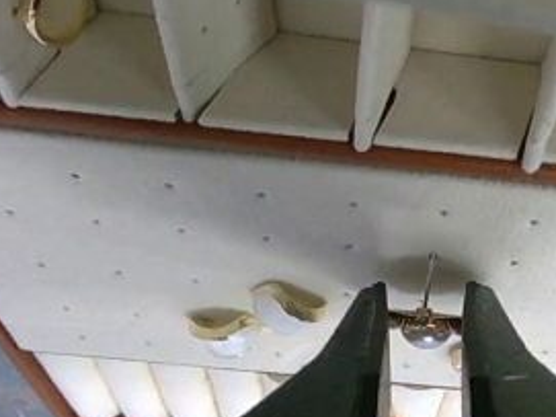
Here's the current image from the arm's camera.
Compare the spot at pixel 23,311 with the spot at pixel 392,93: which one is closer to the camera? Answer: the spot at pixel 392,93
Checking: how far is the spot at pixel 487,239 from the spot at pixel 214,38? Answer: 55 millimetres
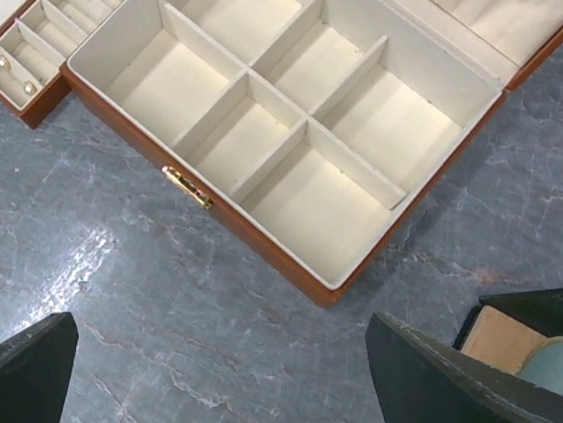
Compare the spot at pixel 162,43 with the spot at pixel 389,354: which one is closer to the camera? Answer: the spot at pixel 389,354
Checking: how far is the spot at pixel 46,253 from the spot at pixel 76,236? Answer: 25 millimetres
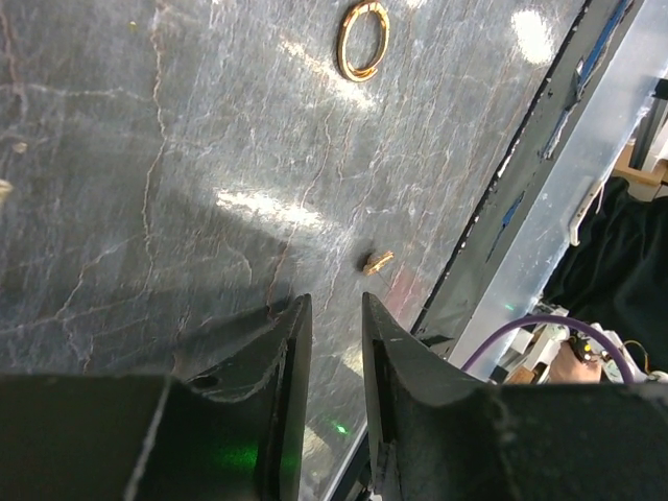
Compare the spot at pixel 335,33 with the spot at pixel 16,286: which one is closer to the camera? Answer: the spot at pixel 16,286
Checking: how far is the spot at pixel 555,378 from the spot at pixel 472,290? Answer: 798 millimetres
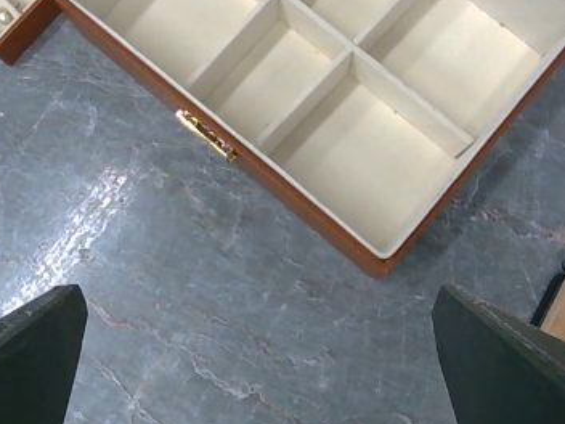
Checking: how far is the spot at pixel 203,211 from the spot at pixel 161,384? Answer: 102 millimetres
